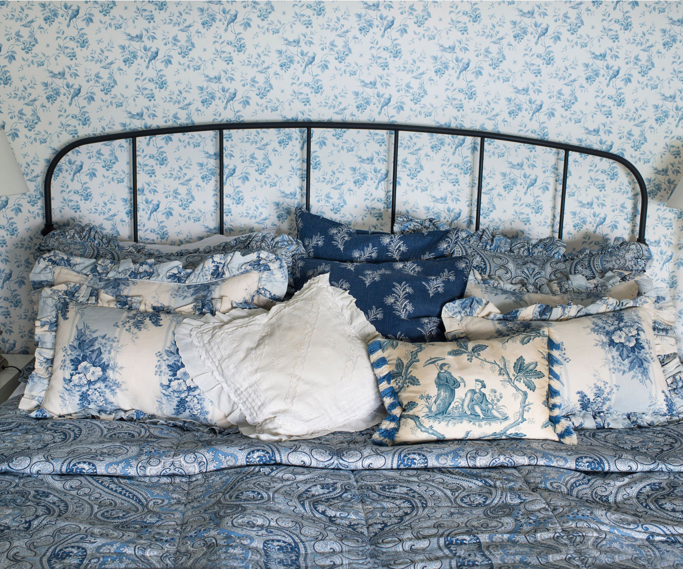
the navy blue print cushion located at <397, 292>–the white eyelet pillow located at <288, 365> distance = 0.36 metres
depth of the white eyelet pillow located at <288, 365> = 1.77 metres
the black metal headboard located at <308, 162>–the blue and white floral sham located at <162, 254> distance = 0.48 metres
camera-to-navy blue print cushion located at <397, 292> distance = 1.98 metres
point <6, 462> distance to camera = 1.63 metres
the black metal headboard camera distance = 2.25 metres
